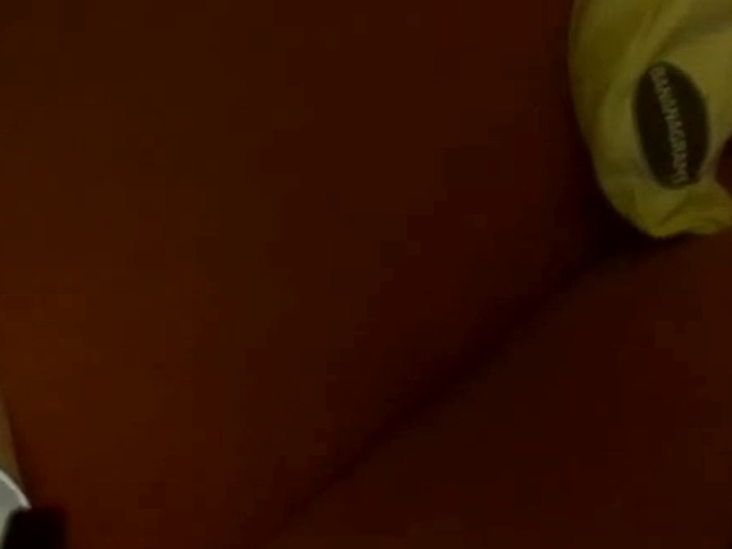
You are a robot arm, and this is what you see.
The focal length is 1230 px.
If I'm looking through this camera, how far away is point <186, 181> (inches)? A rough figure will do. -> That's 20 in.
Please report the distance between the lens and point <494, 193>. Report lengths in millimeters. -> 558 mm, roughly.
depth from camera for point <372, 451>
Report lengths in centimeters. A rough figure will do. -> Looks like 57 cm.
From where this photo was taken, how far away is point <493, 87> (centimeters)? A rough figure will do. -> It's about 55 cm away.
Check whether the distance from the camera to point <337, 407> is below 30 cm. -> no
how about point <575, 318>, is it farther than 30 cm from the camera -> yes
